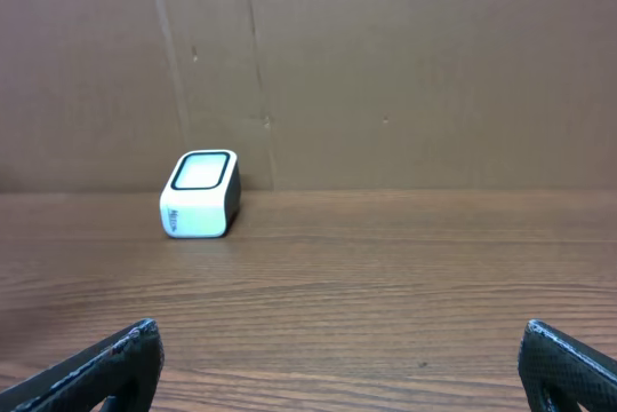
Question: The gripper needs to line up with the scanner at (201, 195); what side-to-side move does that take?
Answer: Left: 187 mm.

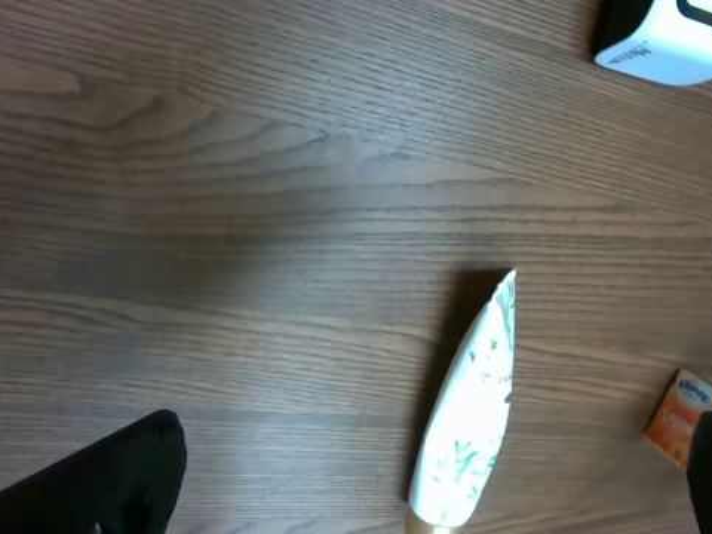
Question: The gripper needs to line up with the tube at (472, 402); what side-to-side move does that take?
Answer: Right: 31 mm.

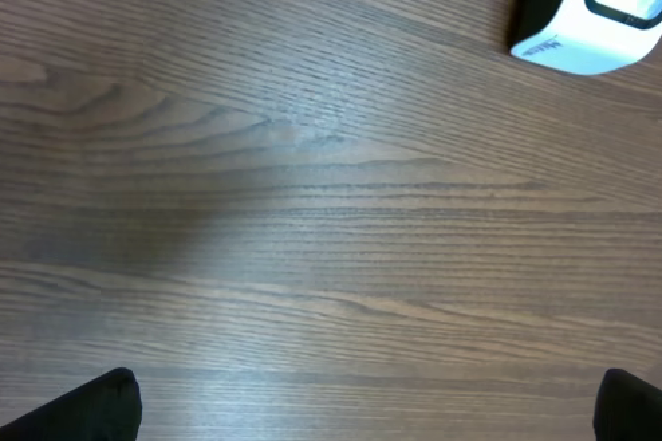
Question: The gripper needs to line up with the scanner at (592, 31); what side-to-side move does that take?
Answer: Right: 155 mm.

